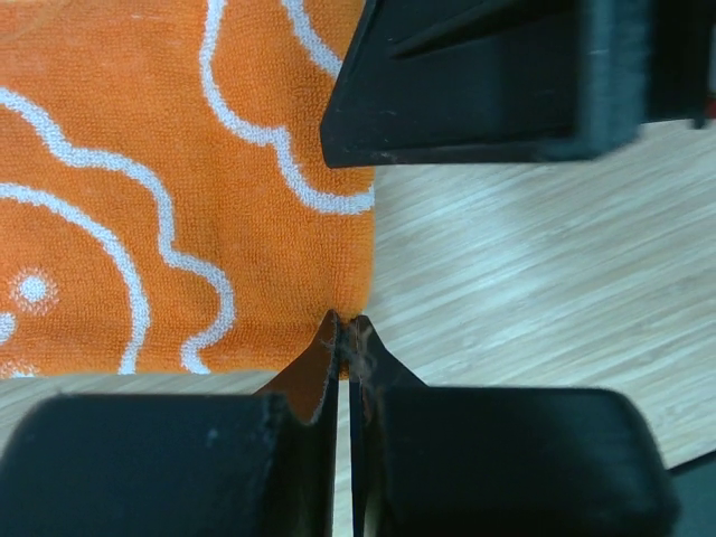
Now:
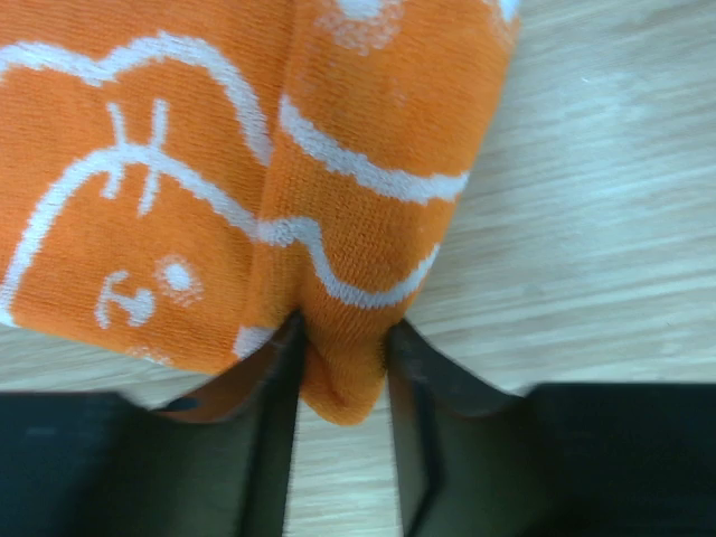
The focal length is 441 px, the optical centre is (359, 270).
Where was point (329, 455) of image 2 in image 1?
hidden
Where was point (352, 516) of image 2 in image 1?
out of view
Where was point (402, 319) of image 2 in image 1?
on the gripper
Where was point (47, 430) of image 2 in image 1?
on the gripper
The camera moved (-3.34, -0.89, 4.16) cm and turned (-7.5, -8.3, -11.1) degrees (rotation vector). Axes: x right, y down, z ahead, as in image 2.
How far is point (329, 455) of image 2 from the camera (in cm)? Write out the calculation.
Match in image 1: hidden, so can't triangulate
Depth by eye ≈ 17.8 cm
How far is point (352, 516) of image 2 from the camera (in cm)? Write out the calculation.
Match in image 1: out of view, so can't triangulate
Depth by eye ≈ 18.8 cm
